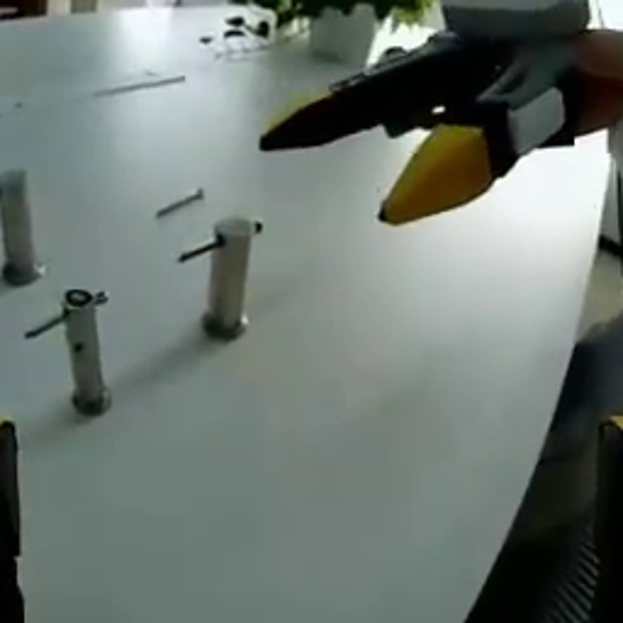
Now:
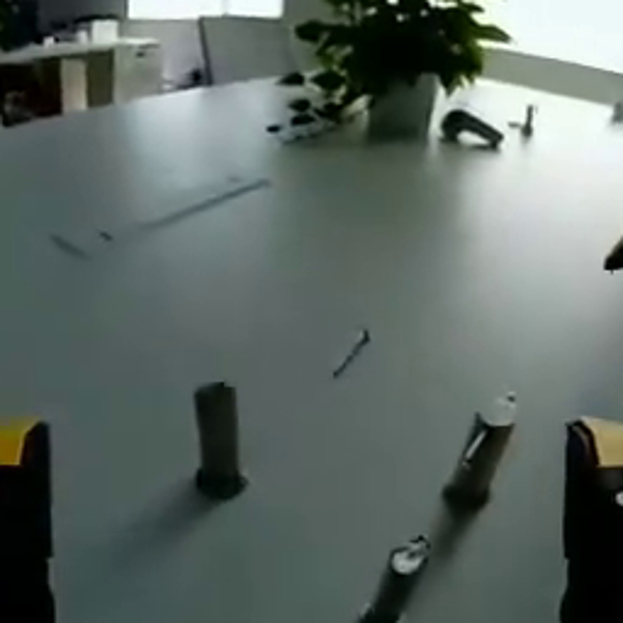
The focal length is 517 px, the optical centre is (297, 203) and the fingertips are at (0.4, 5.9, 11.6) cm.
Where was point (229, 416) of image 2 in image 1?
[19, 213]
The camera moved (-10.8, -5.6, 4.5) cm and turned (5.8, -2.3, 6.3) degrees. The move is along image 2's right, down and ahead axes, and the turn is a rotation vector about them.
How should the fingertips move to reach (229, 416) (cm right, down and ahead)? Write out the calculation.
In image 1: (19, 213)
Lens distortion: too large to triangulate
Depth ≈ 21.6 cm
Right of the camera ≈ -3.1 cm
Down from the camera ≈ 9.5 cm
From the fingertips = (right, down, depth) - fingertips = (-3.1, 9.5, 21.6) - (0.4, 5.9, 11.6) = (-3.5, 3.6, 10.0) cm
Between the fingers? no
